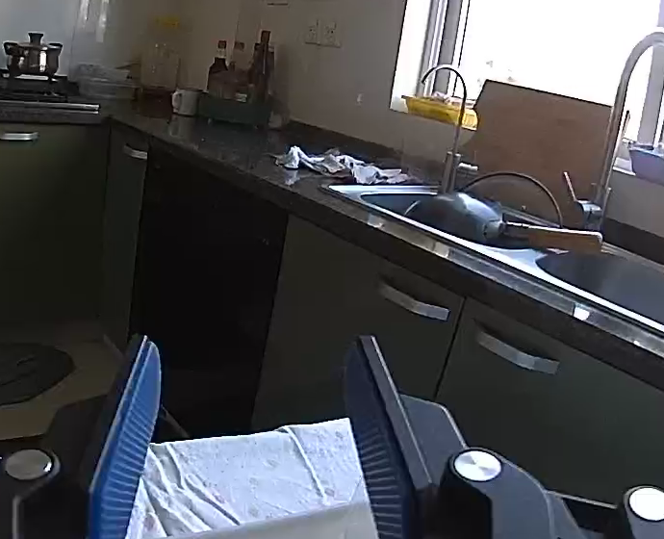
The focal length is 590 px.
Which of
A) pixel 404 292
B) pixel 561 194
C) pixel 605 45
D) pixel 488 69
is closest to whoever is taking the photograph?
pixel 404 292

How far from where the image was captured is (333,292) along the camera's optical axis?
1.022 meters

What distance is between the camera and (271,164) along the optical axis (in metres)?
1.292

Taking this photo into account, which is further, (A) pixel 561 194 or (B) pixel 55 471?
(A) pixel 561 194

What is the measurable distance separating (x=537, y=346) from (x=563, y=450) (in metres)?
0.144

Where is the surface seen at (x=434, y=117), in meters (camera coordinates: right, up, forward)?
(0.279, 0.396, 1.528)

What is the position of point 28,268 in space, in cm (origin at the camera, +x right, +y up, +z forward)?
(-94.8, -1.0, 169.2)

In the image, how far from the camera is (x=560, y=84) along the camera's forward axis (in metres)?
1.374

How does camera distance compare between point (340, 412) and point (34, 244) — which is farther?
point (34, 244)

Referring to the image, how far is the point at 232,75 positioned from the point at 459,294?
1.347 meters

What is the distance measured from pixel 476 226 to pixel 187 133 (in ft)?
2.922

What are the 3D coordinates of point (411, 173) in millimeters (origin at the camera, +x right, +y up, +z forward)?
(203, 239, 1482)

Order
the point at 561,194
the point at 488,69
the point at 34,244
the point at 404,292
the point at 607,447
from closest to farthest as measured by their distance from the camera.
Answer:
the point at 607,447, the point at 404,292, the point at 561,194, the point at 488,69, the point at 34,244

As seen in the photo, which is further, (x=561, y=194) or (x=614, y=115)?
(x=561, y=194)

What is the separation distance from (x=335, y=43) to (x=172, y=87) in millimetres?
802

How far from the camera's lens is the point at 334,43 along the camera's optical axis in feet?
5.774

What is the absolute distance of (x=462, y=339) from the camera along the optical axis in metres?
0.827

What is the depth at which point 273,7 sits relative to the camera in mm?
1933

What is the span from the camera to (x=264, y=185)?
3.727ft

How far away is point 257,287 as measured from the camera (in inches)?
47.01

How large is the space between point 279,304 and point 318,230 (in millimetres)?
186

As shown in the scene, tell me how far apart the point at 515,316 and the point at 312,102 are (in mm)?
1289

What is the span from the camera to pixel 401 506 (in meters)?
0.081
